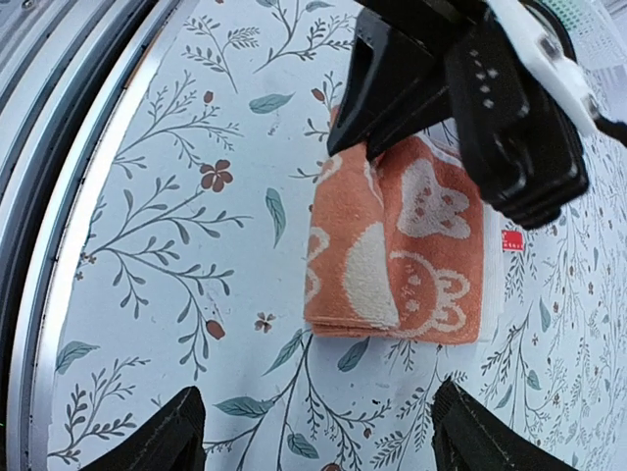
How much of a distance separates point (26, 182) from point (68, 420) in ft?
0.41

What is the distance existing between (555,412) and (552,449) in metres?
0.04

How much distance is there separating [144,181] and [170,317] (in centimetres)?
7.1

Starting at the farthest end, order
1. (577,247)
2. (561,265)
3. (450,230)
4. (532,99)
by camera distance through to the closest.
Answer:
(577,247) > (561,265) > (450,230) > (532,99)

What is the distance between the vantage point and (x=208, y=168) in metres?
0.17

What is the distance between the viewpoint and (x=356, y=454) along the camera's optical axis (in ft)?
0.55

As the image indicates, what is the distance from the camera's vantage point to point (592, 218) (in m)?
0.33

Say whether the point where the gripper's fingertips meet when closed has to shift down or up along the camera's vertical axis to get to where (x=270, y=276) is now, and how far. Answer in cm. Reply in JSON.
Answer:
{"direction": "up", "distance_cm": 3.0}

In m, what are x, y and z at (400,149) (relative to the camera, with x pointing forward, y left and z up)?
(0.193, -0.052, 0.050)

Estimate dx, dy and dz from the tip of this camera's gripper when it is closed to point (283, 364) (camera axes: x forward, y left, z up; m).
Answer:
(0.072, 0.018, -0.016)

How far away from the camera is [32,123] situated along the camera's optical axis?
0.442 ft

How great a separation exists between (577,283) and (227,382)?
360 millimetres

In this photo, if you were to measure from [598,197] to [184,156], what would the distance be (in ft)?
1.64

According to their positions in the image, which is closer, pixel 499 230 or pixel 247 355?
pixel 247 355

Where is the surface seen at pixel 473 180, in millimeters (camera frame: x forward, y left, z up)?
(67, -35, 12)

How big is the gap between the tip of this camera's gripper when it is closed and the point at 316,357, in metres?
0.08

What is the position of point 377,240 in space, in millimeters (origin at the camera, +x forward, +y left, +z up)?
(146, -28, -4)

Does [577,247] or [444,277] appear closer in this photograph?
[444,277]

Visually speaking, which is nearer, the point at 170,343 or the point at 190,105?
the point at 170,343

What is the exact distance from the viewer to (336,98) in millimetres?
208

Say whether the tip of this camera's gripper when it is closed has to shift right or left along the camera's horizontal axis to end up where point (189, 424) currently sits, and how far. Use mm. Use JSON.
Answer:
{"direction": "left", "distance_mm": 37}

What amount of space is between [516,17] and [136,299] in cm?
18.3

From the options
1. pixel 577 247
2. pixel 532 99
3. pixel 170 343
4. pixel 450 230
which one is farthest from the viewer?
pixel 577 247

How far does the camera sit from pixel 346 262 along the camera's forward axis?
141 millimetres

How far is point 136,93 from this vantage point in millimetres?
161

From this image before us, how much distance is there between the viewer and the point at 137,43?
0.573ft

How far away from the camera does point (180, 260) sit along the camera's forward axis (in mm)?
157
